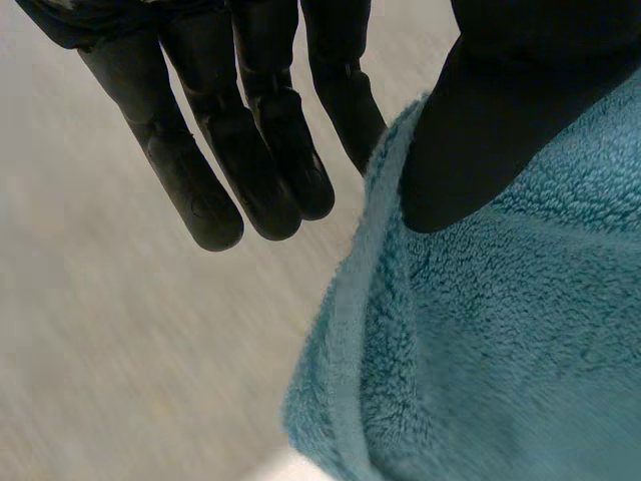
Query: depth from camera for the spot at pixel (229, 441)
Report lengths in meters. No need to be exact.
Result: Approx. 0.52 meters.
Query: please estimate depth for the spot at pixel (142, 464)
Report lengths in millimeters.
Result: Approx. 493 millimeters.
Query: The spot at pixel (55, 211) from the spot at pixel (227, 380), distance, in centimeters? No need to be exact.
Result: Approx. 32 centimeters.
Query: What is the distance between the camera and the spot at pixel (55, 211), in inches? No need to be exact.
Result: Approx. 20 inches.
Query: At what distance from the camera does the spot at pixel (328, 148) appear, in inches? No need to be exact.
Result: Approx. 25 inches.
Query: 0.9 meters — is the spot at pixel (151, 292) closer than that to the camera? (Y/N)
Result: Y.
